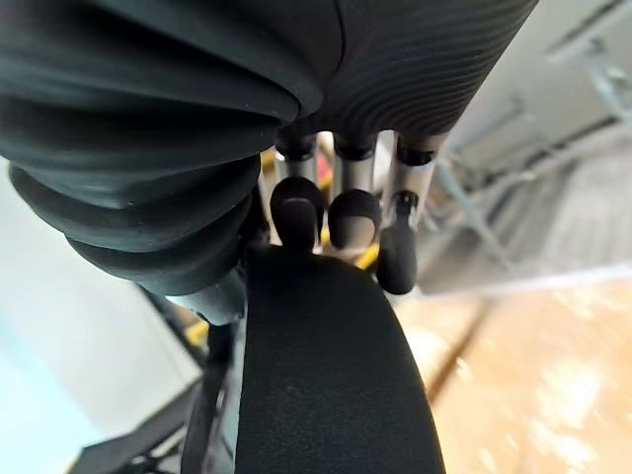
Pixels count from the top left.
- Compute the depth of point 323,76 in camera coordinates.
- 63 millimetres
- What's the camera depth reading for point 227,246?
- 93 millimetres
- Point 458,102 or point 187,205: which one is farther away from the camera?
- point 458,102
